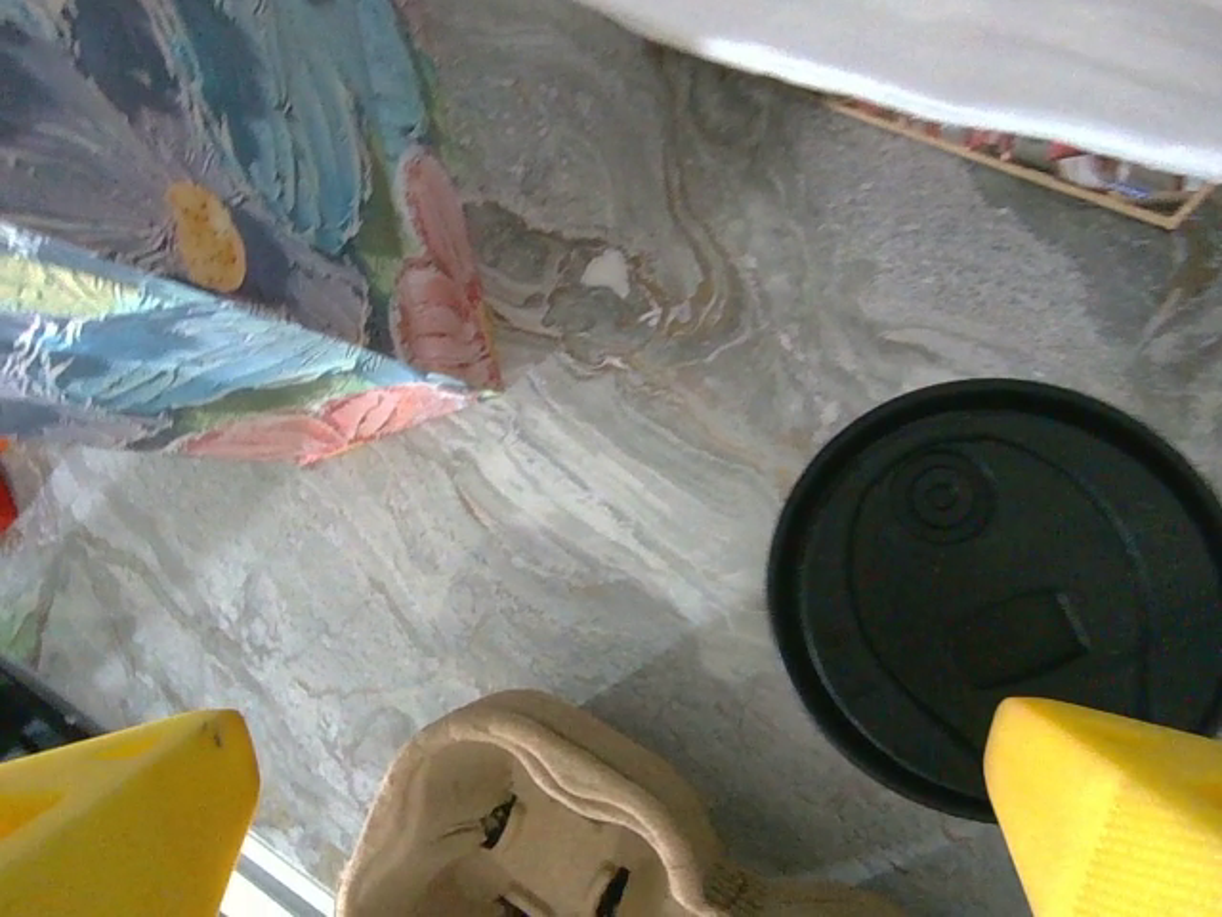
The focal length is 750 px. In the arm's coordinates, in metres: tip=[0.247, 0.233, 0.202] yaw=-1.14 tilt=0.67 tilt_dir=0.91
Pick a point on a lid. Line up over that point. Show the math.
Lid: at (995, 539)
Where the gripper would land: (799, 624)
Error right in the picture ~ 0.052 m
Error up in the picture ~ 0.025 m
Picture right, in the arm's axes = (cos(yaw), sin(yaw)) = (cos(-1.14), sin(-1.14)) = (0.418, -0.909)
Picture up, in the arm's axes = (-sin(yaw), cos(yaw)) = (0.909, 0.418)
Move = error right * picture right + error up * picture up = 0.052 * (0.418, -0.909) + 0.025 * (0.909, 0.418) = (0.044, -0.037) m
New position = tip + move = (0.247, 0.233) + (0.044, -0.037) = (0.291, 0.196) m
Length of the move = sqrt(0.044**2 + (-0.037)**2) = 0.057 m
Lined up to begin with (within 0.02 m)? 0.057 >= 0.02, so no
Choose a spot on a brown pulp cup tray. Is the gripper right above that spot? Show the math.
Brown pulp cup tray: at (520, 807)
Where the gripper would land: (799, 624)
Error right in the picture ~ -0.095 m
Error up in the picture ~ -0.061 m
Picture right, in the arm's axes = (cos(yaw), sin(yaw)) = (cos(-1.14), sin(-1.14)) = (0.418, -0.909)
Picture up, in the arm's axes = (-sin(yaw), cos(yaw)) = (0.909, 0.418)
Move = error right * picture right + error up * picture up = -0.095 * (0.418, -0.909) + (-0.061) * (0.909, 0.418) = (-0.095, 0.061) m
New position = tip + move = (0.247, 0.233) + (-0.095, 0.061) = (0.152, 0.294) m
Length of the move = sqrt((-0.095)**2 + 0.061**2) = 0.113 m
Lined up (within 0.02 m)? 0.113 >= 0.02, so no
